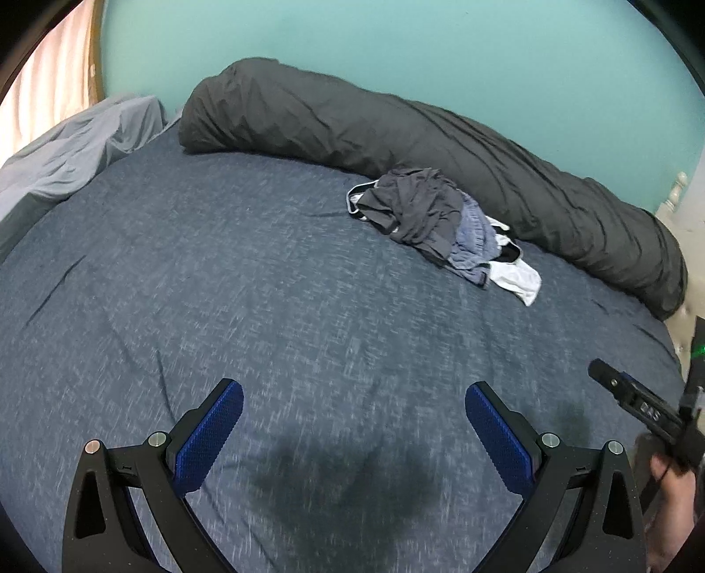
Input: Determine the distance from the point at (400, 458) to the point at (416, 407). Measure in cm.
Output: 5.9 centimetres.
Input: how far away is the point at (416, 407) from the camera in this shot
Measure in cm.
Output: 27.1 centimetres.
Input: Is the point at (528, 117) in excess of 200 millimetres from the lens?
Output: Yes.
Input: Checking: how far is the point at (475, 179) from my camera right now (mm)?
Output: 506 millimetres.
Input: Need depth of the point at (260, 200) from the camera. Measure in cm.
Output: 44.2 centimetres.
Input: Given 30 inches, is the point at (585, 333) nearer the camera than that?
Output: Yes.
